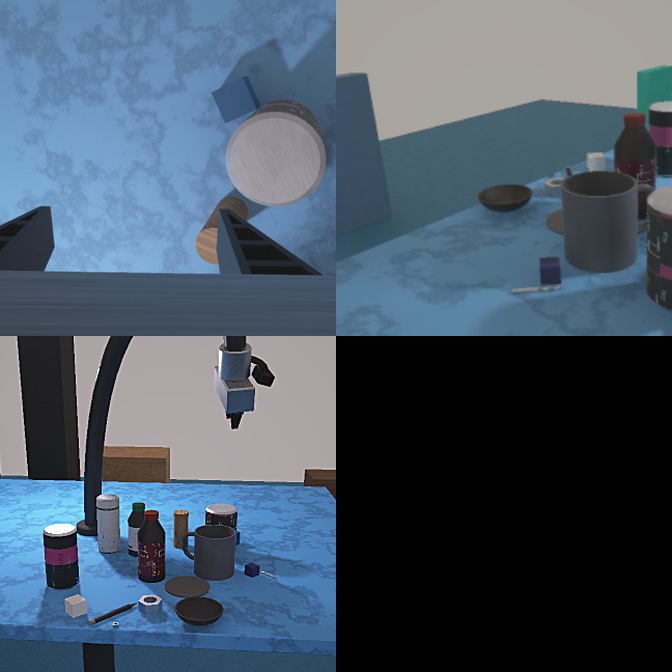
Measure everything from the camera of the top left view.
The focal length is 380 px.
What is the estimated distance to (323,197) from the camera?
1.267 ft

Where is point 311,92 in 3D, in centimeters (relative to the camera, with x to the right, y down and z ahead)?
(13.9, -7.3, 36.5)

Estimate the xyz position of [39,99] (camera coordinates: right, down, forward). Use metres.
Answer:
(-0.158, -0.085, 0.470)

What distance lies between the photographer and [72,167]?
479mm

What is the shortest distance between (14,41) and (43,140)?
123 millimetres

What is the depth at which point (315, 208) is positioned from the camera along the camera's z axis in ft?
1.28

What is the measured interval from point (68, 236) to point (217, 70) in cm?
29.1

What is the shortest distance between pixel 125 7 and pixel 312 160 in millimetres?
259

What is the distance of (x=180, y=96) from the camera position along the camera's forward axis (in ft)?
1.34

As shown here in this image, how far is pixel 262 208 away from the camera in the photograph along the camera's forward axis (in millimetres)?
411

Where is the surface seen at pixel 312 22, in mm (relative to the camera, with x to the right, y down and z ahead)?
(134, -135, 350)

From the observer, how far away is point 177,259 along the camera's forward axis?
46.2cm

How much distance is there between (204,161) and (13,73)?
26.2 cm

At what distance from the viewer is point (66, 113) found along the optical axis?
46.3 cm

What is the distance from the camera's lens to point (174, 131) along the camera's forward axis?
42.2 centimetres

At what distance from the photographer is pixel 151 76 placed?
0.41m

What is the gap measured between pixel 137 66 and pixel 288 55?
15.9 centimetres

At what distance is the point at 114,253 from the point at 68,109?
19.0 cm
